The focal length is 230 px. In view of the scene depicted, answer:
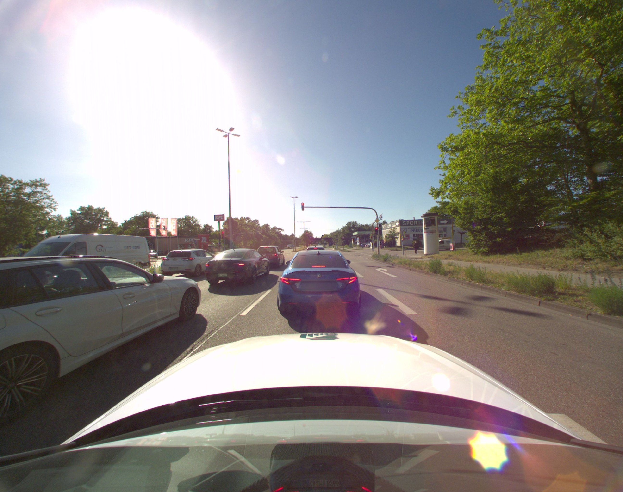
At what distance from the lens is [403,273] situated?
40.6 ft

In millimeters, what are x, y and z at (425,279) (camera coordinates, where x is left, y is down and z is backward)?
(-4770, 1501, -10123)

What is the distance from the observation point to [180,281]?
4748mm

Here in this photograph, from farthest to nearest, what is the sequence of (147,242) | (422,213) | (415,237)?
1. (415,237)
2. (422,213)
3. (147,242)

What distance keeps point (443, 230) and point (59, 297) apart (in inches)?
2435

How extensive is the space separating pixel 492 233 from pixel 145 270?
17.4 metres

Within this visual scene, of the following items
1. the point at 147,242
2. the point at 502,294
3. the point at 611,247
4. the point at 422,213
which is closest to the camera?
the point at 502,294

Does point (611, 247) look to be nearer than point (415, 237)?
Yes

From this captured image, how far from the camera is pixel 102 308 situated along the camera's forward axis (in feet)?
9.66

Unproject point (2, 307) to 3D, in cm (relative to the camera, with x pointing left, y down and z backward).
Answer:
(284, 56, -211)

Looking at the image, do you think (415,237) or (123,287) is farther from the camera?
(415,237)

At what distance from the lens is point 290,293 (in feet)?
15.3

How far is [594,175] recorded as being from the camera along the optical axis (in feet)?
36.3

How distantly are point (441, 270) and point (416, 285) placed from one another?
2774 mm

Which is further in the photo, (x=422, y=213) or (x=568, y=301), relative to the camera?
(x=422, y=213)

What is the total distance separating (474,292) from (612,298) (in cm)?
295

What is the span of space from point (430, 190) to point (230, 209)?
2216 centimetres

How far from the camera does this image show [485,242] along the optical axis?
14745 millimetres

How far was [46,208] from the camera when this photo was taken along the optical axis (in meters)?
22.1

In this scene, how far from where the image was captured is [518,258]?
11.5 meters

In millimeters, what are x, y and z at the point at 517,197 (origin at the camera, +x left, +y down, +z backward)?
(-11916, -2754, -13754)

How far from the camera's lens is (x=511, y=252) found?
13.9 metres

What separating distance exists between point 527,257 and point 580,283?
19.7 ft
